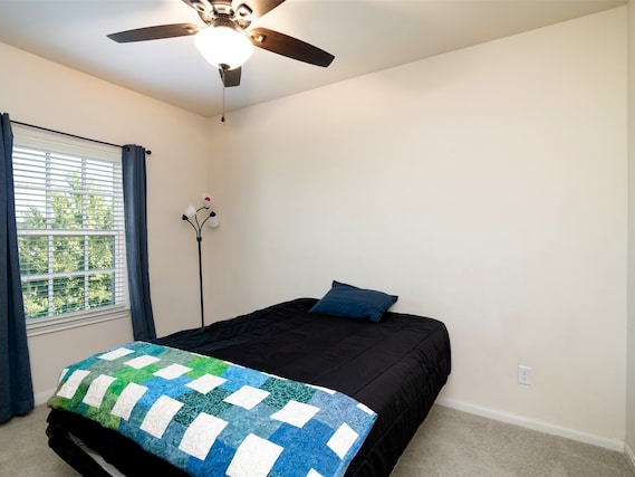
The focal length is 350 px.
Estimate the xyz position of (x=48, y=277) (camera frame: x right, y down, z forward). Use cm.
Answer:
(-214, 31, 275)

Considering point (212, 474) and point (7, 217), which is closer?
point (212, 474)

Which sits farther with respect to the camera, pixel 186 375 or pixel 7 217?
pixel 7 217

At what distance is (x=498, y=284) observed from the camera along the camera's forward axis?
2484 millimetres

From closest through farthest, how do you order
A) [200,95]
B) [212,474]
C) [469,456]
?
[212,474] < [469,456] < [200,95]

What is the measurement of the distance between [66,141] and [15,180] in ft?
1.63

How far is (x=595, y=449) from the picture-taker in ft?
6.98

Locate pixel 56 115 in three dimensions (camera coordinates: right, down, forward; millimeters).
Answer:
(-2106, -990, 2779)

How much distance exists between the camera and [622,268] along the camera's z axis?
2131 millimetres

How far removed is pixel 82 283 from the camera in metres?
2.98

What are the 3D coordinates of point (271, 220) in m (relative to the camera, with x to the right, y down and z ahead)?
(-0.48, -0.19, 3.60)

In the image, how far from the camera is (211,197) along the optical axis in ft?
13.3

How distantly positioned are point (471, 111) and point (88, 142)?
10.3 ft

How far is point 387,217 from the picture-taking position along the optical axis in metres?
2.92

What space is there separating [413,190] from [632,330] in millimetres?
1587

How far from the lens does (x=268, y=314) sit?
2.70 meters

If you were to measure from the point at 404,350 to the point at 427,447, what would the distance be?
68 cm

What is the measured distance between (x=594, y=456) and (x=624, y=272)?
3.60 feet

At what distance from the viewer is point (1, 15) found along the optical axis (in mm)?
2156

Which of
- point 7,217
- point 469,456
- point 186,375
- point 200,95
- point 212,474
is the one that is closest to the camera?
point 212,474

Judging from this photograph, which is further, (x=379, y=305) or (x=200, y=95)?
(x=200, y=95)

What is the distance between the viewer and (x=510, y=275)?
2.44 metres

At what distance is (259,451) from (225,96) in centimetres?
327
